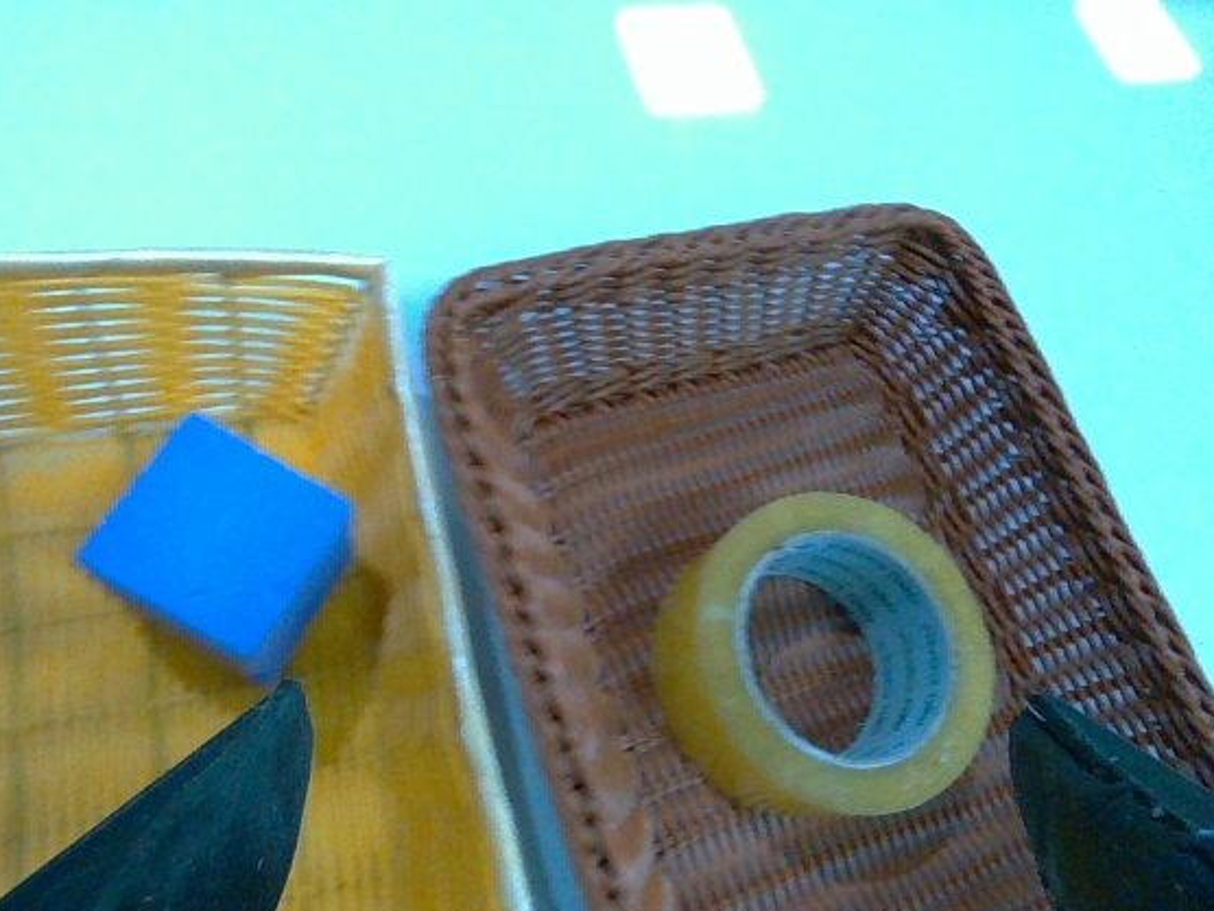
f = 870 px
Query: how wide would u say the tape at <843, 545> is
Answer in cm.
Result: 11.7
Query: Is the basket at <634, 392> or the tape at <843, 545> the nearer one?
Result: tape
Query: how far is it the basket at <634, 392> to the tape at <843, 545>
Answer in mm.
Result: 111
